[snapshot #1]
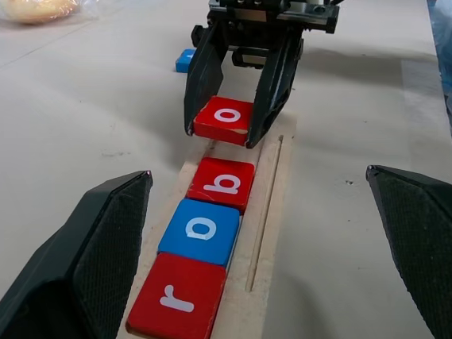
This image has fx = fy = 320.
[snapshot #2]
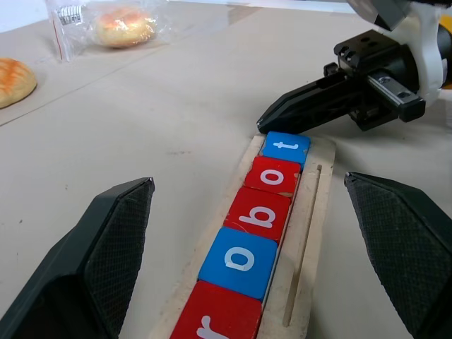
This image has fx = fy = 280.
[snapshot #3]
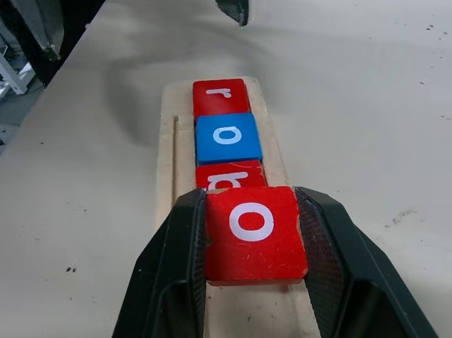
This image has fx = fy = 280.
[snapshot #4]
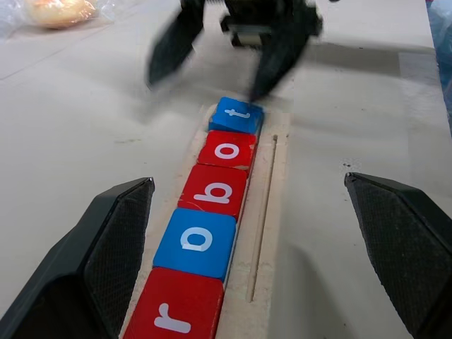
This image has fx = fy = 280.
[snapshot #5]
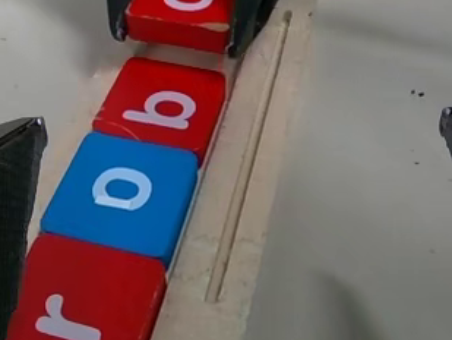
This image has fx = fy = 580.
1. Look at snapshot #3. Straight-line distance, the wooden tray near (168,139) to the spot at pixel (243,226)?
7.3 cm.
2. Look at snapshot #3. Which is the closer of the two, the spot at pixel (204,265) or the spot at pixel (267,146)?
The spot at pixel (204,265).
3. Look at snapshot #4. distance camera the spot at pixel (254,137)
15.3 cm.
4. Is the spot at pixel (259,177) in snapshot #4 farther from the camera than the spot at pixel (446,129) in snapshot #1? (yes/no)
No.
